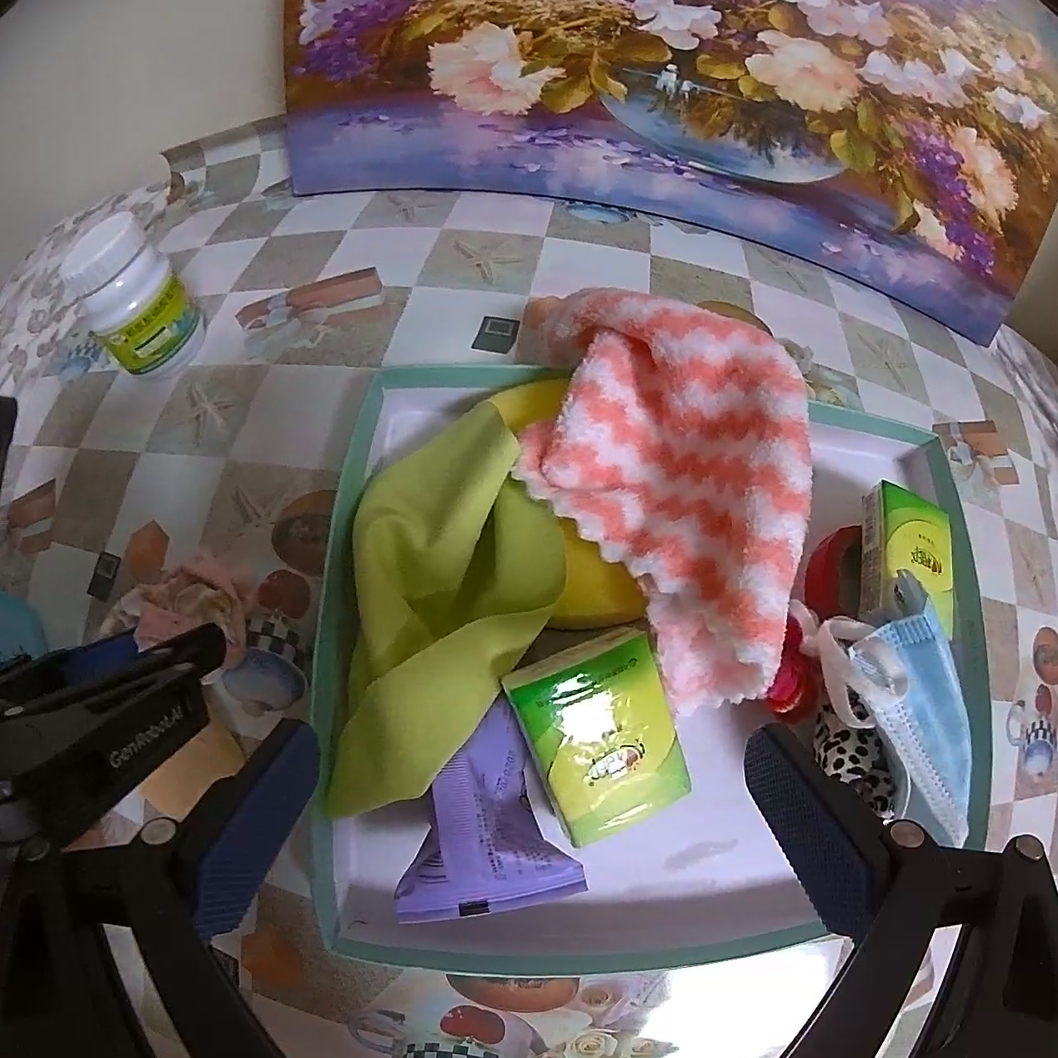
**Judging by the image, which way, down or up, should the purple packet go to reach the lime-green cloth at [460, 562]?**
up

**When the lime-green cloth at [460, 562] is moved to the pink garment at [674, 453], does it go right or left in the photo?**
right

**Does the lime-green cloth at [460, 562] exceed the width that fits between gripper fingers opened to 10 centimeters?**
no

**Please say whether the pink garment at [674, 453] appears left or right of the purple packet in the photo.**
right

**The pink garment at [674, 453] won't move. To reach it, does the purple packet go up or down in the image?**
up

